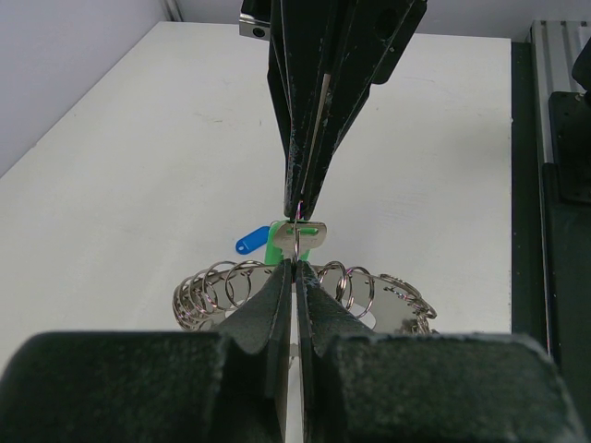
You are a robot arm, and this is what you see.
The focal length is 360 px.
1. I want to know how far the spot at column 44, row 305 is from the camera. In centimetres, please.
40.3cm
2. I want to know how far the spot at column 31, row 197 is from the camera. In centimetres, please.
51.3cm
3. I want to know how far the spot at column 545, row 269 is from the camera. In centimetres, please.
36.5cm
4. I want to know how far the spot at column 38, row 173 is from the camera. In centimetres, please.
54.2cm
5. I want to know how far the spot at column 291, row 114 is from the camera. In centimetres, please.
14.0cm
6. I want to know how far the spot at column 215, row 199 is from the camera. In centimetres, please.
46.7cm
